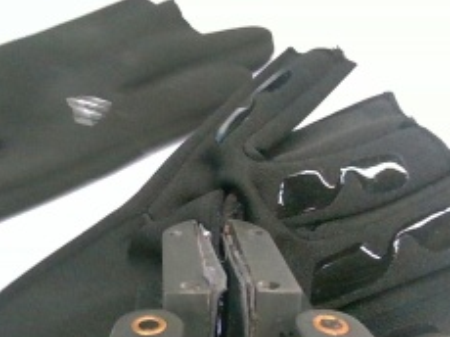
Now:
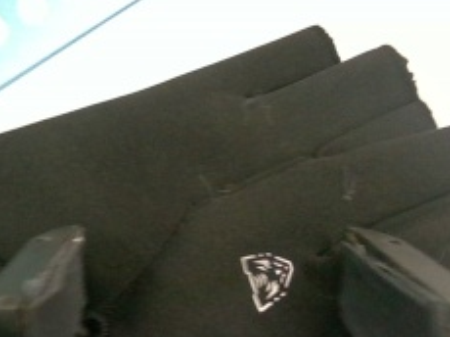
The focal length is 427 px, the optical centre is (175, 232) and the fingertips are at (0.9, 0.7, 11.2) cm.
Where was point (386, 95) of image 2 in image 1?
[165, 17]
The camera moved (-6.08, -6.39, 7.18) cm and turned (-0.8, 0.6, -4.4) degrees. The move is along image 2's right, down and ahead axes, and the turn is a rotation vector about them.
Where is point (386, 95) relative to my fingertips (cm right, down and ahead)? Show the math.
In image 1: (165, 17)
Lens distortion: small
With the camera's turn undone = (165, 17) rotated by (0.8, -0.6, 4.4) degrees = (177, 9)
Parallax in x = 177 - 386 = -209 px
Pixels from centre = 177 - 175 = 2 px
Depth = (focal length * move right - pixels from centre * move ahead) / parallax = (427 * (-6.08) - 2 * 7.18) / (-209) = (-2596.16 - 14.36) / (-209) = -2610.52 / (-209) = 12.5 cm
Right of the camera = (x - centre x) * depth / focal length = (386 - 175) * 12.5 / 427 = 6.2 cm
Down from the camera = (y - centre y) * depth / focal length = (95 - 232) * 12.5 / 427 = -4.0 cm
From the fingertips = (right, down, depth) - fingertips = (6.2, -4.0, 12.5) - (0.9, 0.7, 11.2) = (5.3, -4.7, 1.3) cm
Between the fingers? no
